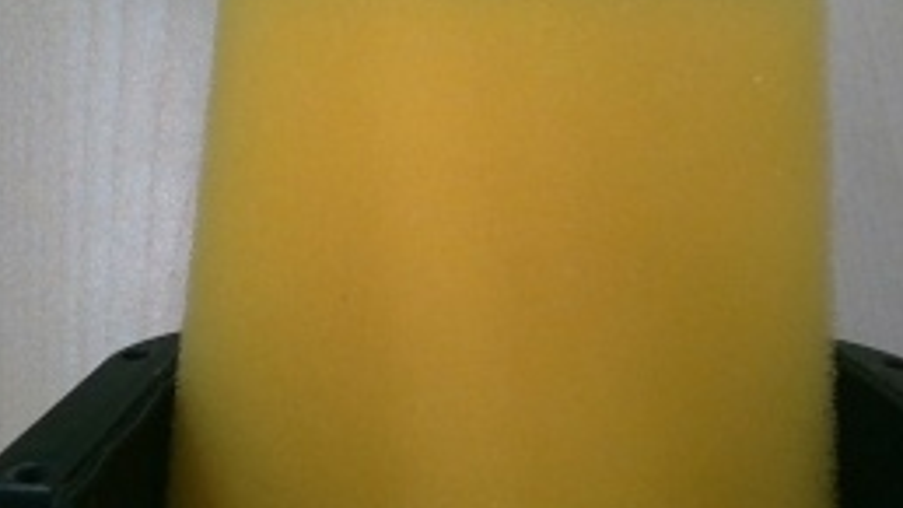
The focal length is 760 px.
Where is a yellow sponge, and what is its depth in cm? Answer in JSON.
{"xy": [502, 492], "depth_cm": 6.7}
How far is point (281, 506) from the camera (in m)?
0.070
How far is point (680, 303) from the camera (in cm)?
6.9
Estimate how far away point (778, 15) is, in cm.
7.3
